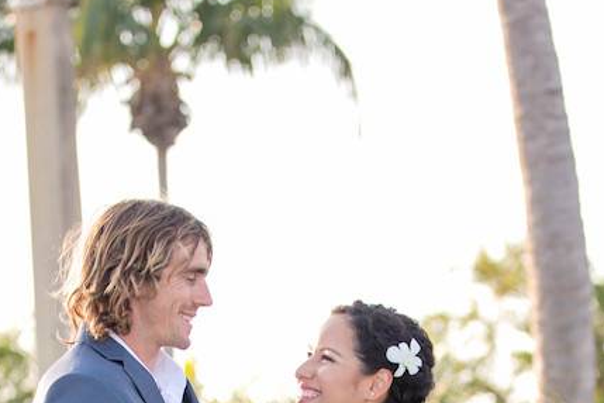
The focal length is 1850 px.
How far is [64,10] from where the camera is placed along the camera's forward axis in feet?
25.8

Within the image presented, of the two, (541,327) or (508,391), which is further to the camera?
(508,391)

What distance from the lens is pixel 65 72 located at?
25.9 ft

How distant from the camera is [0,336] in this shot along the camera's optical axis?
1405 inches

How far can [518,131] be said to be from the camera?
30.4 ft

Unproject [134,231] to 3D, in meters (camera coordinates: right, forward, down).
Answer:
(-0.37, 4.11, 0.07)

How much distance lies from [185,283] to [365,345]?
0.63 m

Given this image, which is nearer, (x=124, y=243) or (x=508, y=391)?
(x=124, y=243)

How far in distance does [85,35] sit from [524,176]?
1487 cm

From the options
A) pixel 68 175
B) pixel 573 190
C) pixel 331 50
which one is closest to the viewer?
pixel 68 175

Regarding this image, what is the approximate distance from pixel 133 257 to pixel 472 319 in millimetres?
23496

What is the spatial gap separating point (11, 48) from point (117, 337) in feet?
70.6

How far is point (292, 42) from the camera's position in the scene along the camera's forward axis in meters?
24.4

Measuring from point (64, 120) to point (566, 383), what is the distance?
305 cm

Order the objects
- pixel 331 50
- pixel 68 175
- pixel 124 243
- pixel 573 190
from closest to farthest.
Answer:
1. pixel 124 243
2. pixel 68 175
3. pixel 573 190
4. pixel 331 50

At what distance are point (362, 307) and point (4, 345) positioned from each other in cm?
3019

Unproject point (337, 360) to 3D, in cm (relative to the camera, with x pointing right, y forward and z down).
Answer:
(9, 456, 39)

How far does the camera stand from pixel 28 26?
7.85 meters

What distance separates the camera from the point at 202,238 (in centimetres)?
420

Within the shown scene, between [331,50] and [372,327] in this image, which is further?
[331,50]

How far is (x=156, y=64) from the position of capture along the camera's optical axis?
24890mm

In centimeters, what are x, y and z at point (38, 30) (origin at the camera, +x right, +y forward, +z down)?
(-112, 784, -73)

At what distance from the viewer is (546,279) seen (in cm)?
927
